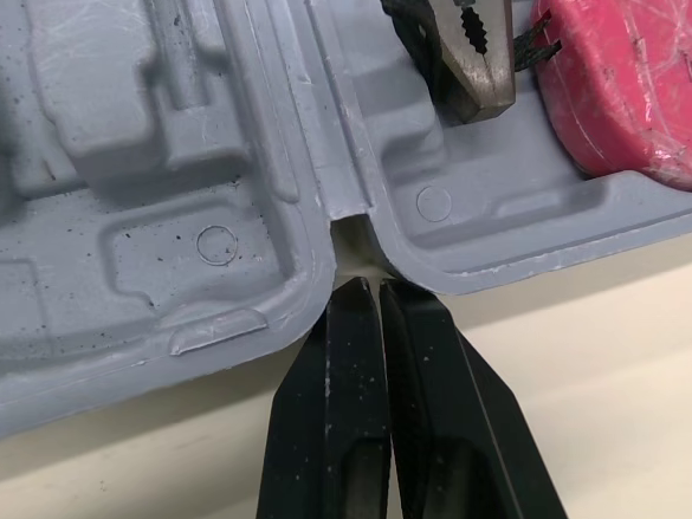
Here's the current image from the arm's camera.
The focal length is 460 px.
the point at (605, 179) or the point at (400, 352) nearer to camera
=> The point at (400, 352)
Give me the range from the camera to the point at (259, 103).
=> Approx. 8.1 centimeters
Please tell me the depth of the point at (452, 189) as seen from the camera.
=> Approx. 10.1 centimeters
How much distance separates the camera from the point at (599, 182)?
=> Approx. 10.0 centimeters
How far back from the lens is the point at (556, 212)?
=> Approx. 9.9 centimeters
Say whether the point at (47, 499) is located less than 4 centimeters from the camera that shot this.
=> No
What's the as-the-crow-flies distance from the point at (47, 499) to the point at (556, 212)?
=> Approx. 11.5 centimeters
